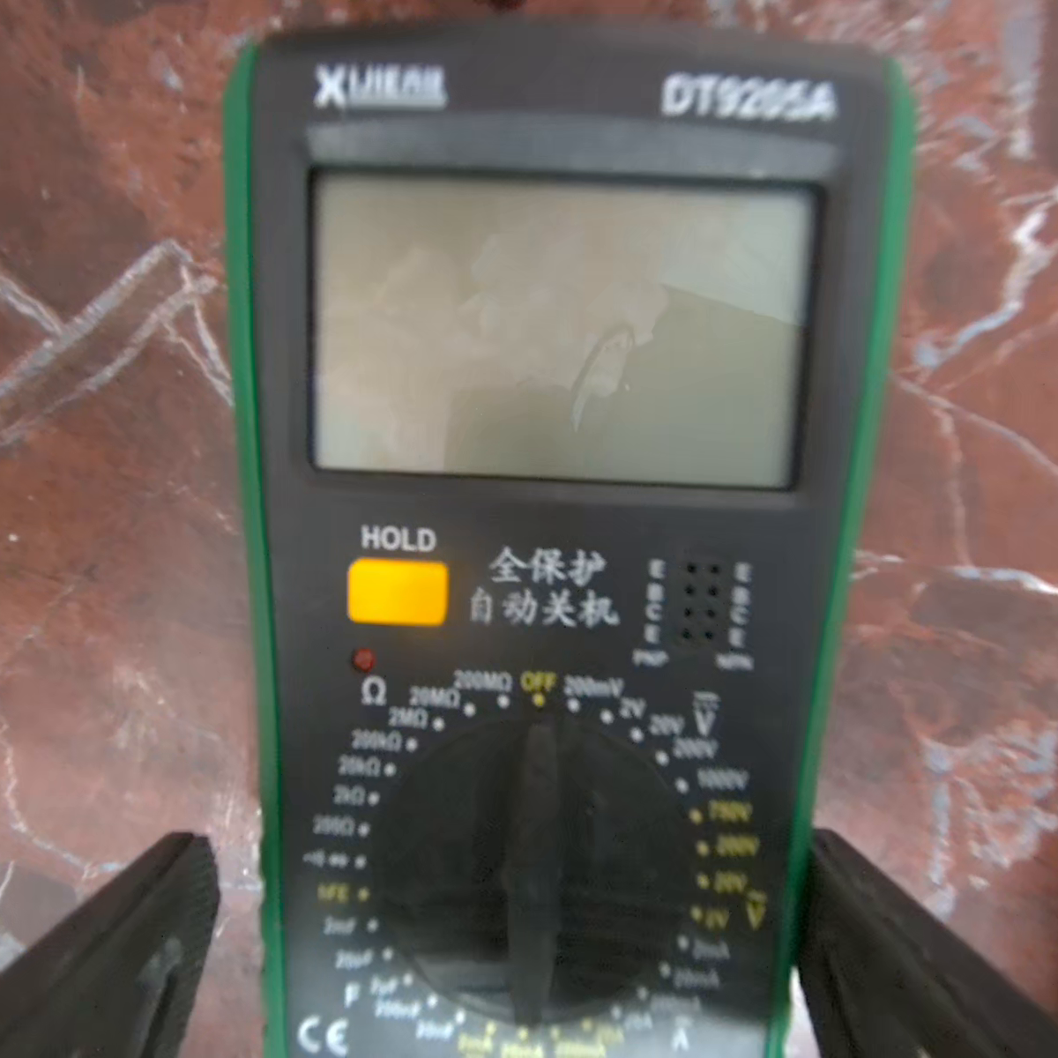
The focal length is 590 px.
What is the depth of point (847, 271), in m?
0.07
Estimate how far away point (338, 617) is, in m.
0.08
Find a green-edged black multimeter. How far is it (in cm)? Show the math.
Location: (561, 330)
Endpoints: (248, 538), (853, 538)
Size in the image = 853 - 248 = 605 px
True size: about 7.9 cm
Depth = focal length * true size / size in the image = 590 * 7.9 / 605 = 7.7 cm
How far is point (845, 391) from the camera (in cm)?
7.4
